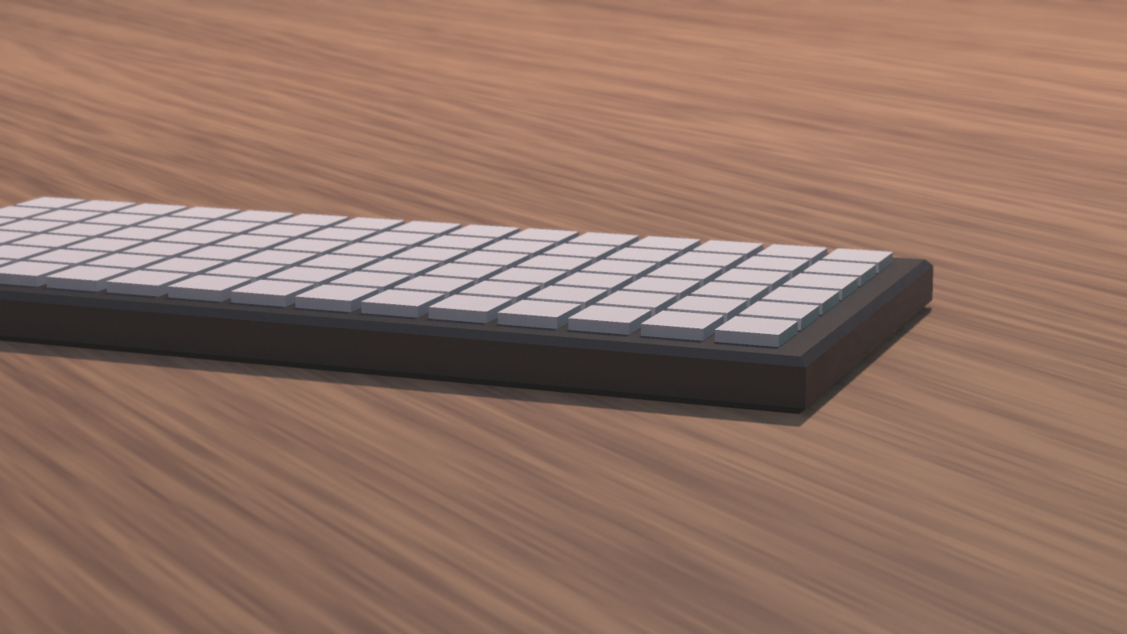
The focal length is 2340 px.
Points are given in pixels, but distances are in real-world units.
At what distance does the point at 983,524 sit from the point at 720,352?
0.344ft

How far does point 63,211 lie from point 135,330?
133 mm

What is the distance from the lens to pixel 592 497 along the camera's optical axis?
48.6 centimetres

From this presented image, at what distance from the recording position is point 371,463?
51.3cm

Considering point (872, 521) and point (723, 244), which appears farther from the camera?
point (723, 244)

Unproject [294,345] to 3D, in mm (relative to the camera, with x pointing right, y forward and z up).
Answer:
(-69, 596, -7)

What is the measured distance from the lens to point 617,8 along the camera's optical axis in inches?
64.15

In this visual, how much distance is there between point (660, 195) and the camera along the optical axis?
0.86 m

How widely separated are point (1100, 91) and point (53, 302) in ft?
2.20

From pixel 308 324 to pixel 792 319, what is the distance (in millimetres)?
122

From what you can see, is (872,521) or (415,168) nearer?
(872,521)

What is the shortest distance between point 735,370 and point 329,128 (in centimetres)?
51.8

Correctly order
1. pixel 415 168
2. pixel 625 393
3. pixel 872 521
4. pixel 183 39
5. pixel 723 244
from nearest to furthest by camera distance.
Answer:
pixel 872 521, pixel 625 393, pixel 723 244, pixel 415 168, pixel 183 39

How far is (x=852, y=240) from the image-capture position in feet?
2.52

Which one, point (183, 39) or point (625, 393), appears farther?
point (183, 39)

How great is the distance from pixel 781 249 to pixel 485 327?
0.385ft

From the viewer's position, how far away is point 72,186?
0.89 m

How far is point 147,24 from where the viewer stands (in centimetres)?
153.7

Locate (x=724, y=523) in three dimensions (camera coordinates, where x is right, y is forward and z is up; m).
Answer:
(0.032, 0.468, -0.041)

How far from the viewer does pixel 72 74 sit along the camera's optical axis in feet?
4.12

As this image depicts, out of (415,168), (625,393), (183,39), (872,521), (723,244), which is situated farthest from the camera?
(183,39)

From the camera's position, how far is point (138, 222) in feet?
2.34

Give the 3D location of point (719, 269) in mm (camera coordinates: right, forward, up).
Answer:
(42, 634, 13)
